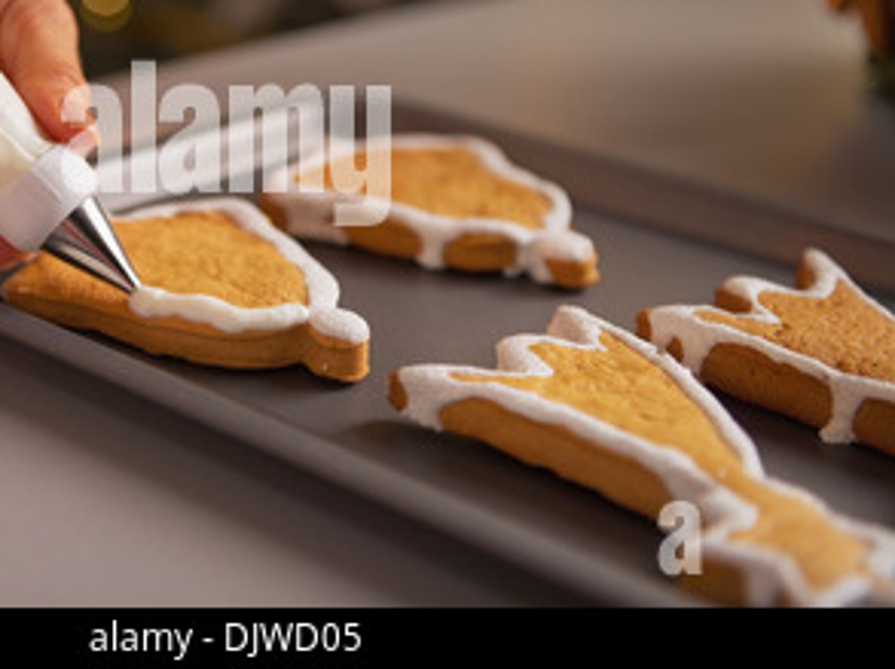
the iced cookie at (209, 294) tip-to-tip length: 107 mm
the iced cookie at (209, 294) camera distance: 705 mm
